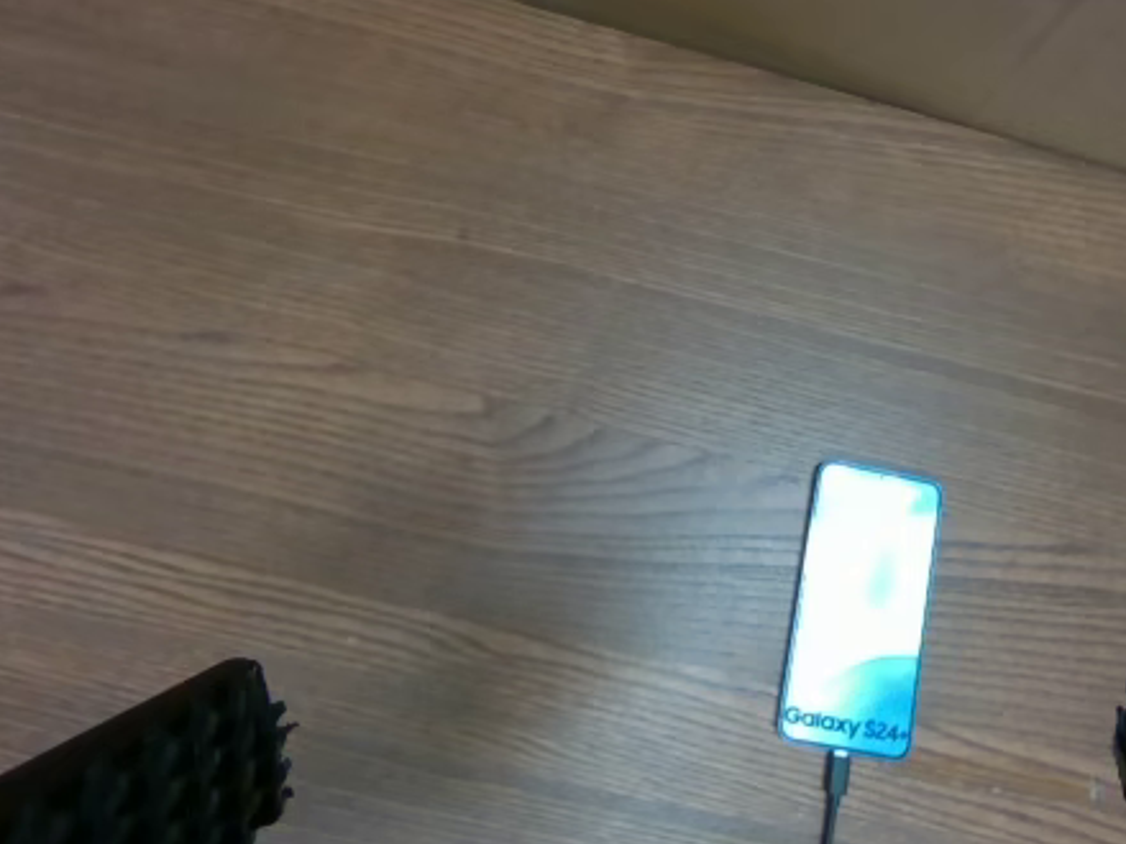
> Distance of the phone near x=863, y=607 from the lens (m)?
0.475 meters
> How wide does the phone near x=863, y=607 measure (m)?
0.074 meters
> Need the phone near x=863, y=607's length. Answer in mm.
158 millimeters
